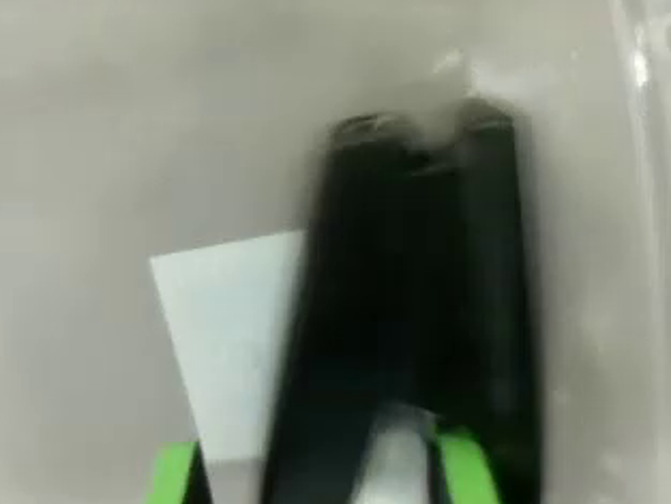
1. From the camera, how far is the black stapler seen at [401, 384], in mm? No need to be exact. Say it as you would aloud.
one hundred thirty-seven millimetres
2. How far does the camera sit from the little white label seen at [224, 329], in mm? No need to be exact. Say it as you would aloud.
one hundred sixty-five millimetres
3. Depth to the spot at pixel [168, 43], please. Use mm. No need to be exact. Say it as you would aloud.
one hundred forty-eight millimetres
